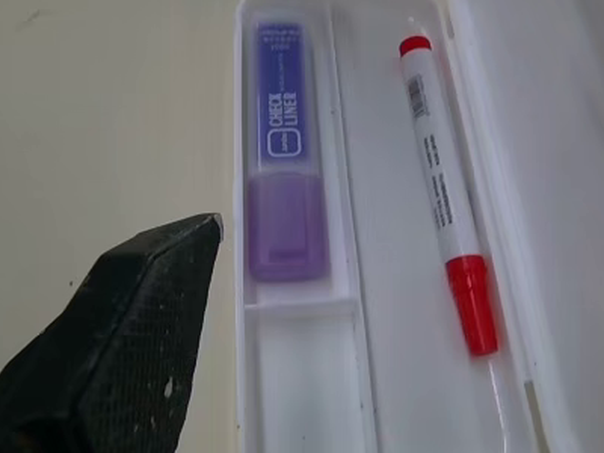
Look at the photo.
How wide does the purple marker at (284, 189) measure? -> 2.4 centimetres.
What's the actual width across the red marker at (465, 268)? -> 1.4 centimetres.
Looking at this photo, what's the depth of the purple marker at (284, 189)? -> 20.3 centimetres.
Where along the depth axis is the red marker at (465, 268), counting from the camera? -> 21.0 centimetres.
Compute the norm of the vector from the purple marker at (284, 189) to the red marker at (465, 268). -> 6.9 centimetres.
